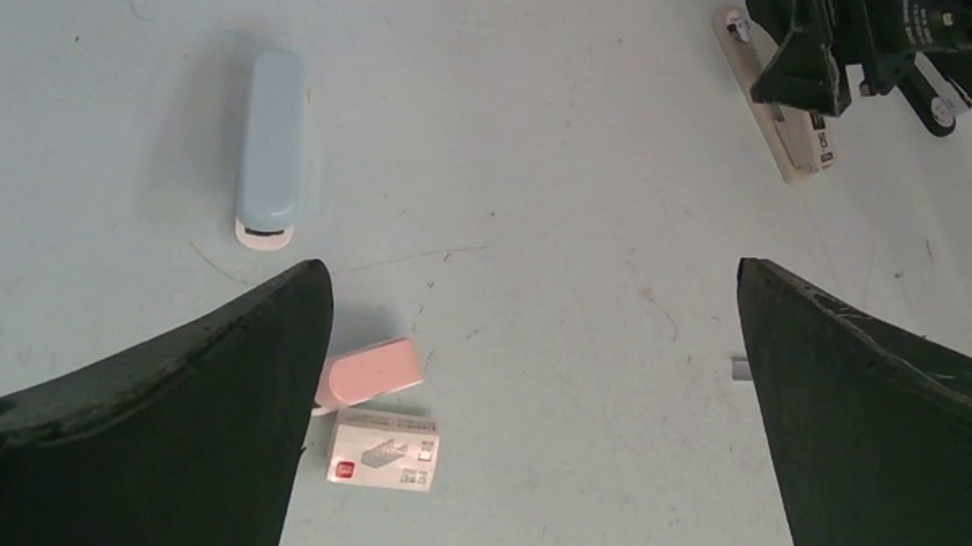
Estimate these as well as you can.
<question>What's the horizontal offset of the small white box at [383, 454] from the tool tip in this view in millimeters?</question>
<answer>Left: 80 millimeters</answer>
<question>Along the line the hand is pointing, how far ahead of the fingertips does the small white box at [383, 454] lie in millimeters?</question>
<answer>40 millimeters</answer>
